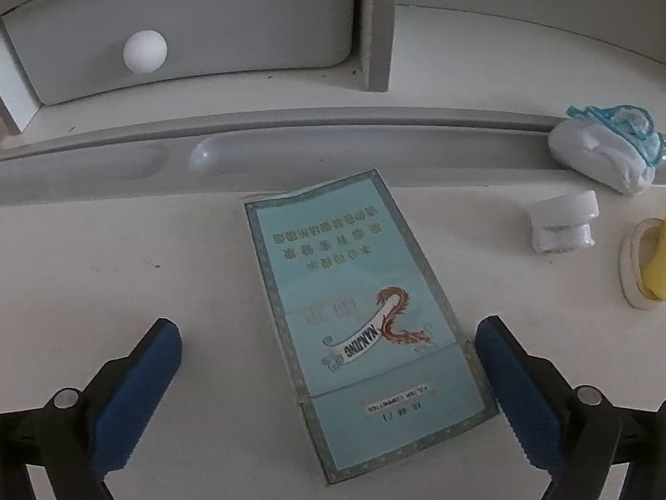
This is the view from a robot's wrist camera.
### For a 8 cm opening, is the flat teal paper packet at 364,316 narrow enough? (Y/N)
Y.

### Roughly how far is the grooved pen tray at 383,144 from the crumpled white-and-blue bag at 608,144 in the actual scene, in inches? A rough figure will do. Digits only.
5

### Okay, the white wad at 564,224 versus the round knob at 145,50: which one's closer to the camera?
white wad

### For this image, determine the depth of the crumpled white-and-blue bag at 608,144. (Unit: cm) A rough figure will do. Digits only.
14

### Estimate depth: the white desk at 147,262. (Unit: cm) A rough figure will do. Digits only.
14

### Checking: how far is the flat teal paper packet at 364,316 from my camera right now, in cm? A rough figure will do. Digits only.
12

